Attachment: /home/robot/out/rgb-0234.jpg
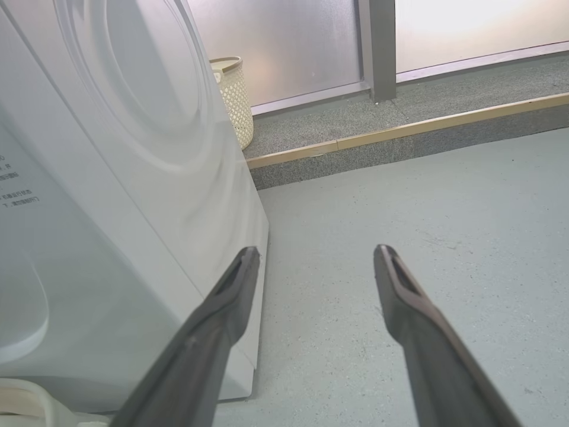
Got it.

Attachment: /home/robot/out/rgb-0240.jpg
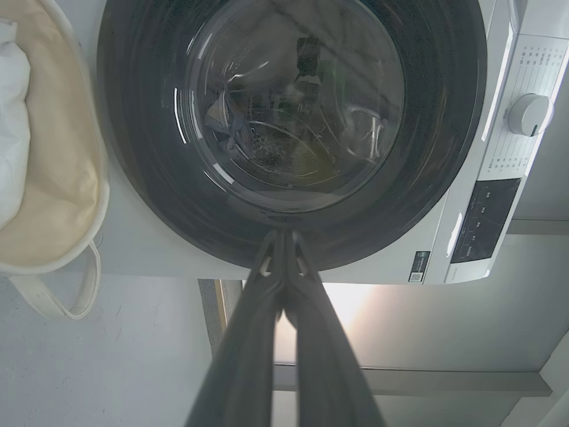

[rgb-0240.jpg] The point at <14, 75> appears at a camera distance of 14.6 inches.
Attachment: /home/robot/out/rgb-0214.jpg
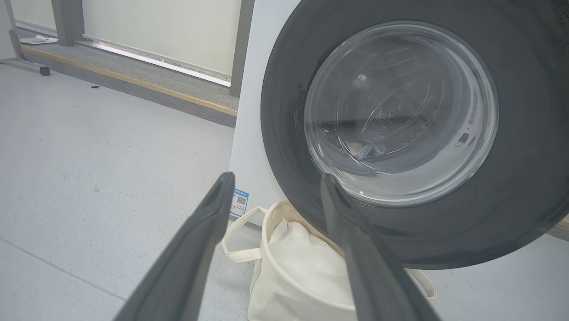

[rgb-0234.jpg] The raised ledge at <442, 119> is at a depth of 34.0 inches.
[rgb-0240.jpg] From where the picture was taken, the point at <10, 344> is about 20.3 inches away.
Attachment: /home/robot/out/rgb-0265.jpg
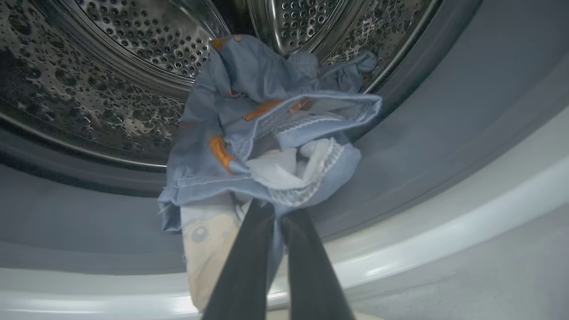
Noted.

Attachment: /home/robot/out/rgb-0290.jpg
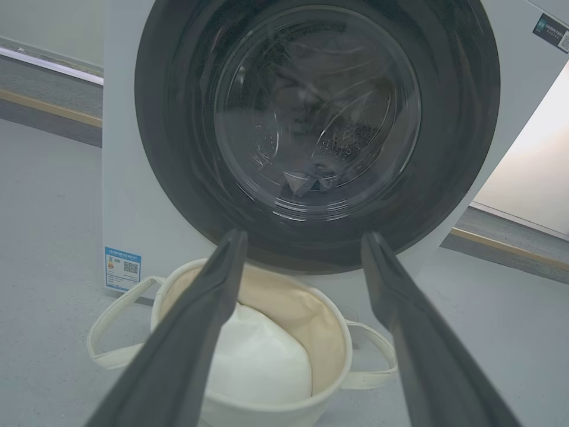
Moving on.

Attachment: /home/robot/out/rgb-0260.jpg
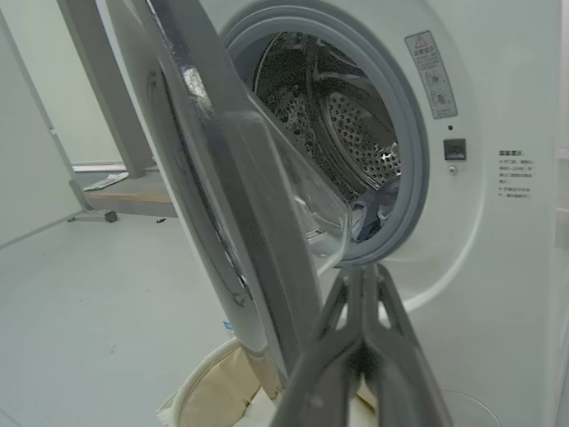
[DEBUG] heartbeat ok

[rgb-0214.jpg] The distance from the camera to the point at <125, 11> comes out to 57.7 inches.
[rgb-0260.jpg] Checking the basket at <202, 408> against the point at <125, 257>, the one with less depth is the basket at <202, 408>.
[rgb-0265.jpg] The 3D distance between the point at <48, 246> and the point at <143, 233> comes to 2.3 inches.
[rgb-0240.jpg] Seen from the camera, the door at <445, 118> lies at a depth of 14.6 inches.
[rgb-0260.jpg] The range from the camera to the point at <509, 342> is 17.0 inches.
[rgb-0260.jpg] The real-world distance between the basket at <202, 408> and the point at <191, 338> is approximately 18.2 inches.
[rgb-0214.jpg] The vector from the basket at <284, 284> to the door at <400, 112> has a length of 16.9 inches.
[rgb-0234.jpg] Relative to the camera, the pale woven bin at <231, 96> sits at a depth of 34.4 inches.
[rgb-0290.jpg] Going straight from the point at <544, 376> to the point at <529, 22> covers 39.1 inches.
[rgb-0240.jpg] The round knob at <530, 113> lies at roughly 16.1 inches from the camera.
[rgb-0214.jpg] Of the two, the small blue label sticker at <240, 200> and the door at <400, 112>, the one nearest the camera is the door.
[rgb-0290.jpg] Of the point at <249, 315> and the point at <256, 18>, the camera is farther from the point at <249, 315>.
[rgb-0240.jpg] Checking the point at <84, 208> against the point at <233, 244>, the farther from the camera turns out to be the point at <233, 244>.
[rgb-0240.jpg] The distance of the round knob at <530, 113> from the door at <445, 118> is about 6.1 inches.
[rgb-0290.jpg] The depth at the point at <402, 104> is 16.3 inches.
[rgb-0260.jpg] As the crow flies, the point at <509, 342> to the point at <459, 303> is 2.9 inches.
